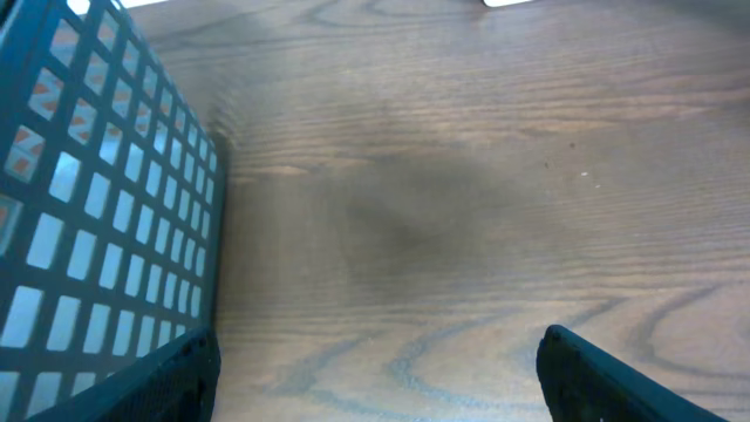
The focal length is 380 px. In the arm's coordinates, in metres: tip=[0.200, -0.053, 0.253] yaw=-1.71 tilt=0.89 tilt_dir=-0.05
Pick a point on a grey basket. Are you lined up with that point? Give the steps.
Grey basket: pixel (113, 175)
Spot straight below the gripper: (406, 374)
Offset right in the image ~ -0.177 m
Offset up in the image ~ 0.110 m
Image right, in the arm's axes = (cos(yaw), sin(yaw)) = (cos(-1.71), sin(-1.71)) = (-0.139, -0.990)
Image up, in the arm's axes = (-sin(yaw), cos(yaw)) = (0.990, -0.139)
Move = offset right * image right + offset up * image up = -0.177 * (-0.139, -0.990) + 0.110 * (0.990, -0.139) = (0.134, 0.160) m
Target = tip + move = (0.200, -0.053) + (0.134, 0.160) = (0.334, 0.107) m
Length of the move = sqrt(0.134**2 + 0.160**2) = 0.209 m
Lined up (within 0.02 m)? 0.209 >= 0.02, so no
